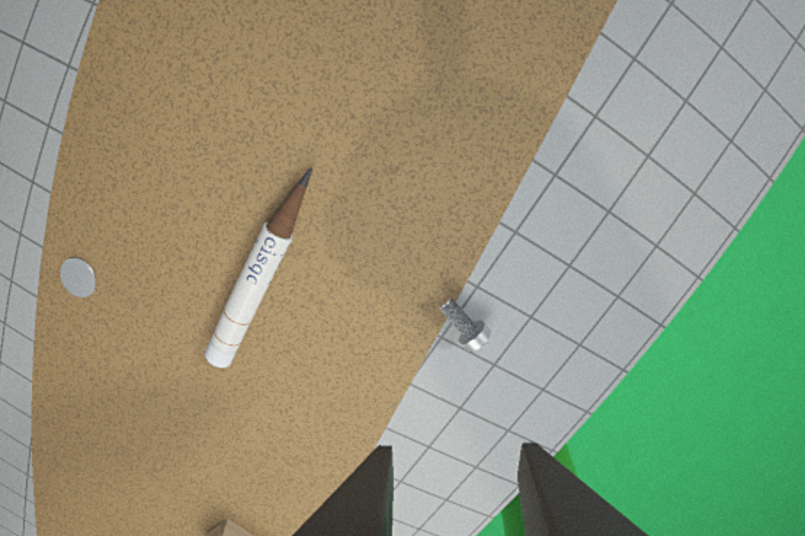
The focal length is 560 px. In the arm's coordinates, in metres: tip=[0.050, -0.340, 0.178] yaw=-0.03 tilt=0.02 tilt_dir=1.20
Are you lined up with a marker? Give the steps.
Marker: at (256, 278)
Spot straight below the gripper: (438, 281)
Offset right in the image ≈ -0.081 m
Offset up in the image ≈ 0.009 m
Image right, in the arm's axes = (cos(yaw), sin(yaw)) = (cos(-0.03), sin(-0.03)) = (1.000, -0.030)
Image up, in the arm's axes = (-sin(yaw), cos(yaw)) = (0.030, 1.000)
Move = offset right × image right + offset up × image up = -0.081 × (1.000, -0.030) + 0.009 × (0.030, 1.000) = (-0.081, 0.011) m
Goal = tip + move = (0.050, -0.340) + (-0.081, 0.011) = (-0.031, -0.329) m
Distance to move = √((-0.081)² + 0.011²) = 0.082 m
Lined up (within 0.02 m)? 0.082 ≥ 0.02, so no
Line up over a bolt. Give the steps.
Bolt: at (465, 324)
Spot straight below the gripper: (438, 281)
Offset right in the image ≈ 0.013 m
Offset up in the image ≈ -0.017 m
Image right, in the arm's axes = (cos(yaw), sin(yaw)) = (cos(-0.03), sin(-0.03)) = (1.000, -0.030)
Image up, in the arm's axes = (-sin(yaw), cos(yaw)) = (0.030, 1.000)
Move = offset right × image right + offset up × image up = 0.013 × (1.000, -0.030) + (-0.017) × (0.030, 1.000) = (0.012, -0.017) m
Goal = tip + move = (0.050, -0.340) + (0.012, -0.017) = (0.062, -0.357) m
Distance to move = √(0.012² + (-0.017)²) = 0.021 m
Lined up to begin with (within 0.02 m)? 0.021 ≥ 0.02, so no
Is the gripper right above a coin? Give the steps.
Coin: at (79, 276)
Spot straight below the gripper: (438, 281)
Offset right in the image ≈ -0.184 m
Offset up in the image ≈ 0.006 m
Image right, in the arm's axes = (cos(yaw), sin(yaw)) = (cos(-0.03), sin(-0.03)) = (1.000, -0.030)
Image up, in the arm's axes = (-sin(yaw), cos(yaw)) = (0.030, 1.000)
Move = offset right × image right + offset up × image up = -0.184 × (1.000, -0.030) + 0.006 × (0.030, 1.000) = (-0.184, 0.012) m
Goal = tip + move = (0.050, -0.340) + (-0.184, 0.012) = (-0.134, -0.328) m
Distance to move = √((-0.184)² + 0.012²) = 0.184 m
Lined up (within 0.02 m)? 0.184 ≥ 0.02, so no
